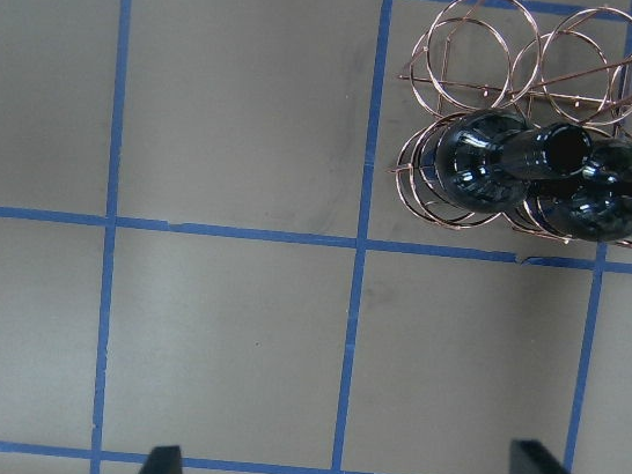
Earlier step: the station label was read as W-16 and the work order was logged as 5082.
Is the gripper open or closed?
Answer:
It is open
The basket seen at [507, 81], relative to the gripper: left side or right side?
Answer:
right
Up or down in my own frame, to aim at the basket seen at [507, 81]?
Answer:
up
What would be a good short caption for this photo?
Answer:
Dark bottles in a wire rack
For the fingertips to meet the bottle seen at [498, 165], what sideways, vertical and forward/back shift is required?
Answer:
right by 105 mm, then up by 93 mm, then forward by 174 mm
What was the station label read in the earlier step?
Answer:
W-16
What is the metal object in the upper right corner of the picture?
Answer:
It is a copper-coloured wire rack with round loops.
